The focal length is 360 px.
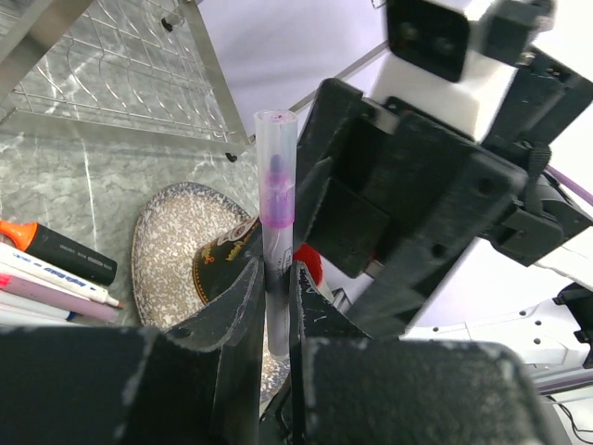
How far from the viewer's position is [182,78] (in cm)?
60.3

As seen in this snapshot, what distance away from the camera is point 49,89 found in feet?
1.19

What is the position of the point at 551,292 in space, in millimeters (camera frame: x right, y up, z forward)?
(461, -122, 645)

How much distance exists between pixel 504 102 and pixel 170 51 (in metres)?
0.57

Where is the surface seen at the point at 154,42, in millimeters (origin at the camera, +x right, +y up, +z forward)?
(-226, 293, 576)

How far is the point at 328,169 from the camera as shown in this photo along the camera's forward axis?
0.590ft

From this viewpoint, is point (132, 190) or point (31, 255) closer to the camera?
point (31, 255)

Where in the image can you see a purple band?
[277, 222]

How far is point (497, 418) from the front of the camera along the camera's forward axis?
1.17 inches

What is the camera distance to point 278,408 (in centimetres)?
43.8

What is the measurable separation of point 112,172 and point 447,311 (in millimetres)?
640

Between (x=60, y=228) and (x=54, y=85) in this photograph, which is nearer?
(x=60, y=228)

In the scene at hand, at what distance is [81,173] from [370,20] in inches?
22.10

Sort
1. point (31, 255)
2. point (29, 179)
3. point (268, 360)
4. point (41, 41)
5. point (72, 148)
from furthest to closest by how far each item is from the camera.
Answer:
point (268, 360), point (72, 148), point (29, 179), point (31, 255), point (41, 41)

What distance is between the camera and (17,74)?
0.24 m

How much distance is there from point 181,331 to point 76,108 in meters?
0.40

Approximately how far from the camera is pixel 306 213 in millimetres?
194

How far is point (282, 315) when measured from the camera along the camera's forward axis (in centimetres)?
15.1
